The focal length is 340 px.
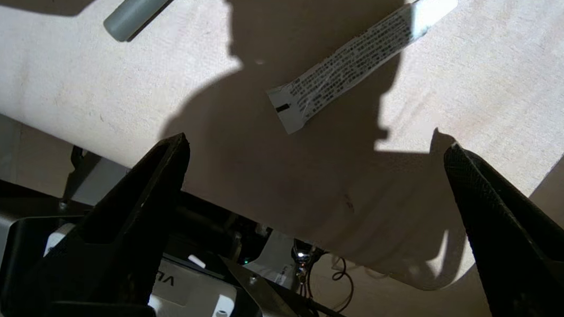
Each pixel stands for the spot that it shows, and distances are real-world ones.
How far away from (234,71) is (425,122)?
7.8cm

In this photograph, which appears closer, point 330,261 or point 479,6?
point 479,6

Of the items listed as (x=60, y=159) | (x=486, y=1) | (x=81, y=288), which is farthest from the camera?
(x=60, y=159)

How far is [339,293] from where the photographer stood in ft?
3.646

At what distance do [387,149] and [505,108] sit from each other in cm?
4.7

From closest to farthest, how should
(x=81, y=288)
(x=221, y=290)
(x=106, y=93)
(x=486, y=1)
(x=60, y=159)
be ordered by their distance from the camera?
(x=81, y=288) < (x=486, y=1) < (x=106, y=93) < (x=221, y=290) < (x=60, y=159)

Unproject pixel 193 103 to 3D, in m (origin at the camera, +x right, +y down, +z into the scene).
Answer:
(-0.036, -0.022, 0.140)

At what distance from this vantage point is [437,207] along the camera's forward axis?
0.149m

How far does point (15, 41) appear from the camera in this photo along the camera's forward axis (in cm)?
13.8

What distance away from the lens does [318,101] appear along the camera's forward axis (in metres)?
0.132

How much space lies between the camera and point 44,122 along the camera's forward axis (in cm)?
15.1

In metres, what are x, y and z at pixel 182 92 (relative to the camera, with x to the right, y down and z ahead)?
(-0.040, -0.027, 0.139)

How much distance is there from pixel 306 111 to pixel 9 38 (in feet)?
0.401

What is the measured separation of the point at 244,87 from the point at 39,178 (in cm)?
119.0

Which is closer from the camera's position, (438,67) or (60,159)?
(438,67)

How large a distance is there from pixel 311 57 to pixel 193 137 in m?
0.059

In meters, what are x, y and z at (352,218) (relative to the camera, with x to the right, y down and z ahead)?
(0.032, 0.027, 0.155)

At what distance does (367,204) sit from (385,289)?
1.072m

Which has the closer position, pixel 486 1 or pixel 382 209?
pixel 486 1

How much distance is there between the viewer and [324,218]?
0.157 metres

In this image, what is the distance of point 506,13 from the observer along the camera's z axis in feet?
0.392

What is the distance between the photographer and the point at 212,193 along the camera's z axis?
15.5cm

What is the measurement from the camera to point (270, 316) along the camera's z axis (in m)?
0.353
